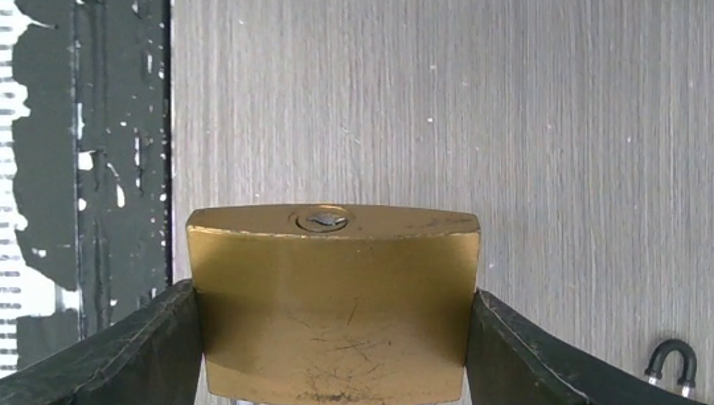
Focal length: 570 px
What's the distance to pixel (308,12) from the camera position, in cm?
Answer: 38.6 centimeters
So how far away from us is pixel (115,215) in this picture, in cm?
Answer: 38.5 centimeters
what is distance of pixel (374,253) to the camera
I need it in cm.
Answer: 12.4 centimeters
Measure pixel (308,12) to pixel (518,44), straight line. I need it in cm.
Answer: 14.0 centimeters
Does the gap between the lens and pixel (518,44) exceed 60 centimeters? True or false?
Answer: false
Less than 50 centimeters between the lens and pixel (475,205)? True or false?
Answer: true
